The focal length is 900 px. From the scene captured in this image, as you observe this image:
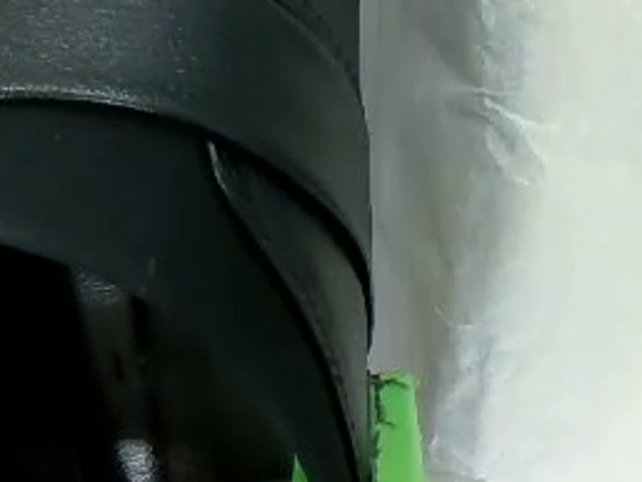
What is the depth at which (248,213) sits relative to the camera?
0.318 feet

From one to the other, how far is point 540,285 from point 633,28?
5.5 centimetres

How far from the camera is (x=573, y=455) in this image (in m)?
0.20

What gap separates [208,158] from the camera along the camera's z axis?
3.77 inches

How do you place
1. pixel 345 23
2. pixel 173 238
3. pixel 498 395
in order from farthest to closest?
pixel 498 395, pixel 345 23, pixel 173 238

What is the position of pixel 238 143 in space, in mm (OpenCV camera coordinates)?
(-9, -10, 97)

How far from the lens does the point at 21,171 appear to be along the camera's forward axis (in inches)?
3.56

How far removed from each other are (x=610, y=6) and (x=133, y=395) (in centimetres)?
11.1

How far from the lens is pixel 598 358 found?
0.20 m

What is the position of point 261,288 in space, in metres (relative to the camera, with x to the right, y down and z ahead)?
(-0.006, 0.005, 0.097)

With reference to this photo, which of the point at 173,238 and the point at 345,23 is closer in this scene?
the point at 173,238

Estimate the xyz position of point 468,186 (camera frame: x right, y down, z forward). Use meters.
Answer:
(0.029, -0.011, 0.179)

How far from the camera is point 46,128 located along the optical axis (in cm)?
9.2

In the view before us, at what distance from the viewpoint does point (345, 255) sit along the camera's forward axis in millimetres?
114

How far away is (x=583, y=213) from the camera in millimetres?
177

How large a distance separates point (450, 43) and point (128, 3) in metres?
0.09

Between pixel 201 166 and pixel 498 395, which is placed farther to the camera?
pixel 498 395

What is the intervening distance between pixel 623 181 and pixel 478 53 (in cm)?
4.2

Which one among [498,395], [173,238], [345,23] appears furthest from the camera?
[498,395]

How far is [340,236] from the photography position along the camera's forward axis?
112mm

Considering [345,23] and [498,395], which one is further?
[498,395]
